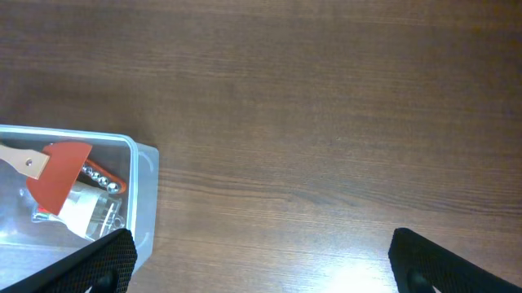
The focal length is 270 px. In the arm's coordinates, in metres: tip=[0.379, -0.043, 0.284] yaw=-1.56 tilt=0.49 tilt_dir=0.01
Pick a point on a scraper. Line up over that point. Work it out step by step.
Scraper: pixel (51, 167)
Going straight down, the gripper lands at: (259, 181)
Gap right in the image ≈ -0.281 m
Gap up in the image ≈ 0.019 m
Image right, in the arm's axes = (cos(yaw), sin(yaw)) = (cos(-1.56), sin(-1.56)) = (0.011, -1.000)
Image up, in the arm's axes = (-sin(yaw), cos(yaw)) = (1.000, 0.011)
Move = gap right × image right + gap up × image up = -0.281 × (0.011, -1.000) + 0.019 × (1.000, 0.011) = (0.016, 0.281) m
New position = tip + move = (0.379, -0.043) + (0.016, 0.281) = (0.395, 0.238) m
Distance to move = √(0.016² + 0.281²) = 0.281 m
Lined up before the move (within 0.02 m)? 0.281 ≥ 0.02, so no
